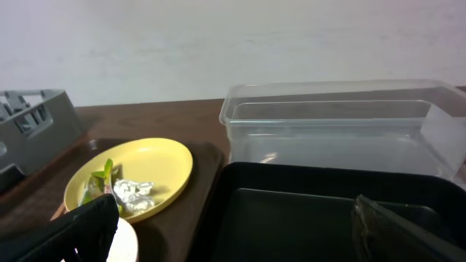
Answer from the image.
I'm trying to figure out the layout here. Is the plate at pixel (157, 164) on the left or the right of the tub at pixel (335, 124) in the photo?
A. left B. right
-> A.
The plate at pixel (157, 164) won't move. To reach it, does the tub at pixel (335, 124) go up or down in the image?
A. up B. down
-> B.
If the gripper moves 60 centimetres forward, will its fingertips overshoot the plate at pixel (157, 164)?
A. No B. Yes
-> B.
